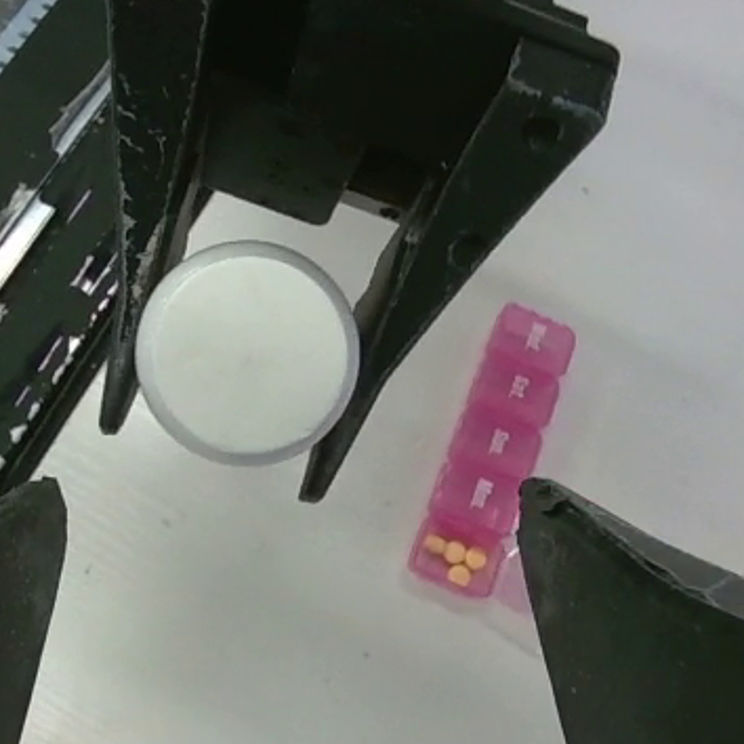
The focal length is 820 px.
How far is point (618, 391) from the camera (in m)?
0.42
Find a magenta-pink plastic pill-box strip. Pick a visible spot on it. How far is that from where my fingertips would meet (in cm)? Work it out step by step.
Where the fingertips would meet: at (290, 497), depth ≈ 14.9 cm
Magenta-pink plastic pill-box strip: at (526, 358), depth ≈ 39.5 cm
Forward = object depth - fingertip depth = 39.5 - 14.9 = 24.6 cm
Right of the fingertips ≈ 11.1 cm
Down from the fingertips ≈ -3.9 cm
Distance = √(forward² + right² + down²) = √(24.6² + 11.1² + (-3.9)²) = 27.3 cm
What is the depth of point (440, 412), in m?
0.41
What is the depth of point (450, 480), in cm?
37.3
